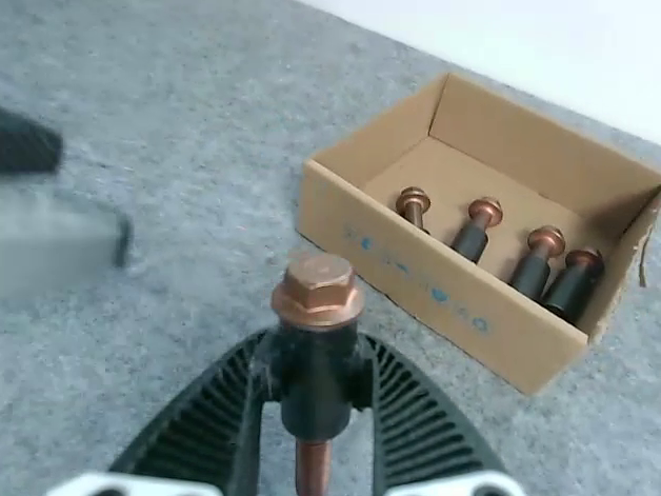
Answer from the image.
- the spot at (178, 153) depth (from camera): 0.315 meters
- the cardboard box at (417, 275) depth (from camera): 0.225 meters
- depth of the spot at (553, 113): 0.404 meters
- the spot at (198, 142) z distance from camera: 0.326 meters
- the spot at (131, 63) range from camera: 0.386 meters
- range to the spot at (253, 326): 0.232 meters
- the spot at (47, 333) z distance from camera: 0.220 meters
- lens-to-spot at (294, 255) distance: 0.265 meters
